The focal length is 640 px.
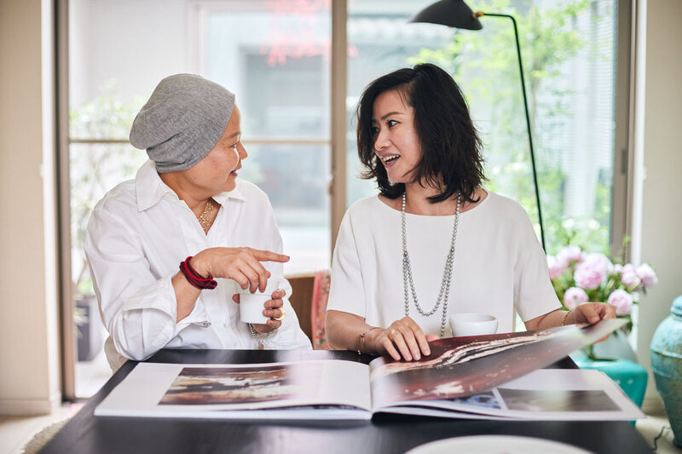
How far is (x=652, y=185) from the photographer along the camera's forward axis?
3.05m

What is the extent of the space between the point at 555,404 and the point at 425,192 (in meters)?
0.82

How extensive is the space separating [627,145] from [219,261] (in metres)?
2.59

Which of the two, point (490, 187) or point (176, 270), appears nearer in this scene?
point (176, 270)

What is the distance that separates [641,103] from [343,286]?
2186mm

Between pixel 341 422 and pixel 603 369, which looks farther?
pixel 603 369

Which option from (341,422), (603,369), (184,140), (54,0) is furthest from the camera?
(54,0)

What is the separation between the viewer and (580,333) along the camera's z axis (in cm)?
102

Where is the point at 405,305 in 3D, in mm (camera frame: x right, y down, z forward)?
(158, 193, 1570)

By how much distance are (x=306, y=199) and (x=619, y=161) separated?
1576mm

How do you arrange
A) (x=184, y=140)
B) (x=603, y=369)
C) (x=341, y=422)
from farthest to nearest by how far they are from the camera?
(x=603, y=369) > (x=184, y=140) > (x=341, y=422)

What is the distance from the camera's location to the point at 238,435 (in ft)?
2.63

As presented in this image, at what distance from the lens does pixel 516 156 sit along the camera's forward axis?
3.24m

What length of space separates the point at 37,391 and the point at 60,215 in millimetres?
878

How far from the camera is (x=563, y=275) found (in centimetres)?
280

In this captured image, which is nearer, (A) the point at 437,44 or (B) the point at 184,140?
(B) the point at 184,140

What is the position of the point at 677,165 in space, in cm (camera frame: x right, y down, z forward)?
(160, -29, 304)

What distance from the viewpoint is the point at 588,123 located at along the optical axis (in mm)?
3234

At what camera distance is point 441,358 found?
1.01m

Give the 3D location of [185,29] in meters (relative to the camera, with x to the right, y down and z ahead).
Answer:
(-0.79, -1.00, 3.24)

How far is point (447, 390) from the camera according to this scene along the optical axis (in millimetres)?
876

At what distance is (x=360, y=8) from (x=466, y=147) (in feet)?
5.88

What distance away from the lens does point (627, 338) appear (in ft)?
10.3
